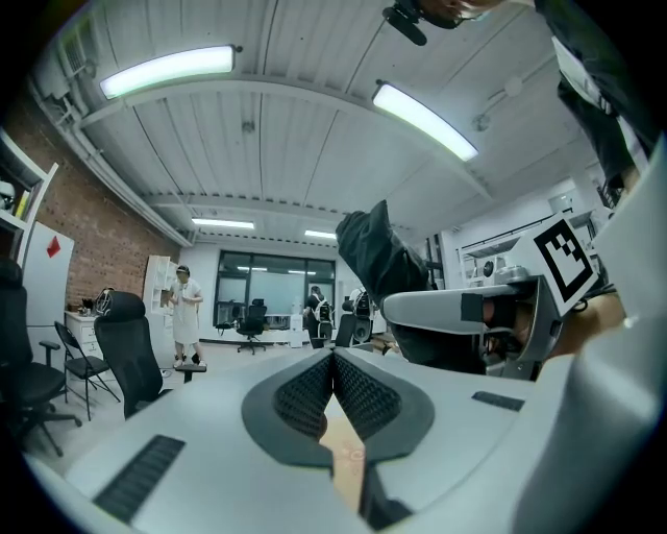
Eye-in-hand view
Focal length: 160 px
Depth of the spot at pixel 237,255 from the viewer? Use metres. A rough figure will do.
About 4.12 m
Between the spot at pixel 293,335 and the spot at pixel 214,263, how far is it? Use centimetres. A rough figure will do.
About 289 cm
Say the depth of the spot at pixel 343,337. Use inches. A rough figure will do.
About 87 in
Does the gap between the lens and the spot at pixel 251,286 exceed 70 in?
Yes
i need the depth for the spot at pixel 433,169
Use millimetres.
About 1778 mm
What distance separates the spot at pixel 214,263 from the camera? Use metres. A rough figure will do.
About 3.67 m
